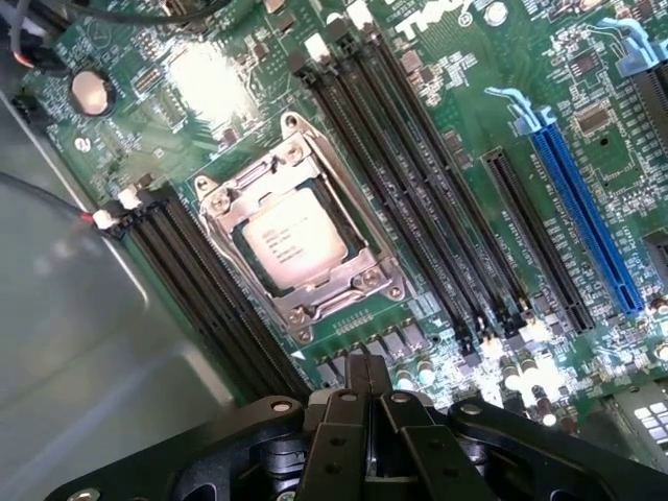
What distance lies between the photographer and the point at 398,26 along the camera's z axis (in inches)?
6.59

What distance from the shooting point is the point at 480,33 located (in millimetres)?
162

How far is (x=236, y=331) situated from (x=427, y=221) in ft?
0.392

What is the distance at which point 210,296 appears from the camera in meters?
0.223

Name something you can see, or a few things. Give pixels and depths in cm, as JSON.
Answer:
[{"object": "green motherboard", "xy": [209, 78], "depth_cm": 19.0}, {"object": "metal-framed socket", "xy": [294, 237], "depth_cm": 19.7}]

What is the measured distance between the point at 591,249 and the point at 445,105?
0.283 feet

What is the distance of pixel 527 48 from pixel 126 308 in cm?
22.1

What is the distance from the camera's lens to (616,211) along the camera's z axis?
0.564 ft

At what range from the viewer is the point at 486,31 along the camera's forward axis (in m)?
0.161

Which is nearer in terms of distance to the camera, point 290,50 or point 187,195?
point 290,50

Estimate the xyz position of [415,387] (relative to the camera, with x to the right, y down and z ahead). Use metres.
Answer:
(0.044, 0.070, 0.217)

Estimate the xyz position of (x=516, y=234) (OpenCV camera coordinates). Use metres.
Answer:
(0.082, -0.009, 0.183)

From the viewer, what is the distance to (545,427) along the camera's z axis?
9.4 centimetres

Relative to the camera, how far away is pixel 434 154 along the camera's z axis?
0.574 ft

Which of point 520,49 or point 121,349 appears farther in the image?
point 121,349

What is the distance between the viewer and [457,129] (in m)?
0.175

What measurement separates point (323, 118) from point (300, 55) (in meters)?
0.030
